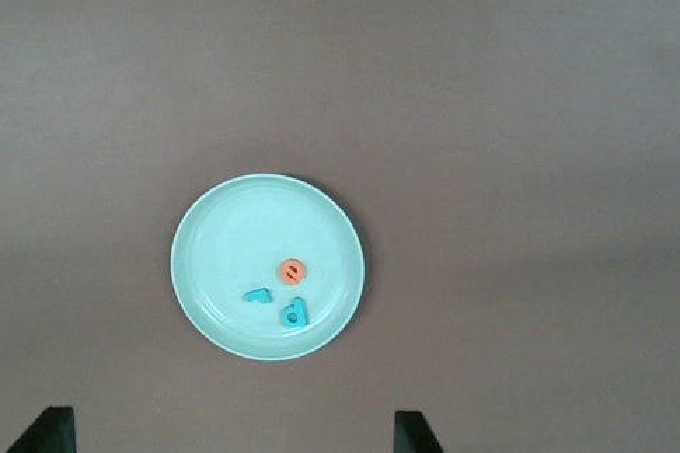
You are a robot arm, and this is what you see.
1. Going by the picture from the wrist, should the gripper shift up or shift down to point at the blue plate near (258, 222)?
up
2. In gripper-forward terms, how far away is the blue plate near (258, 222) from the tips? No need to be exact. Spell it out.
sixteen inches
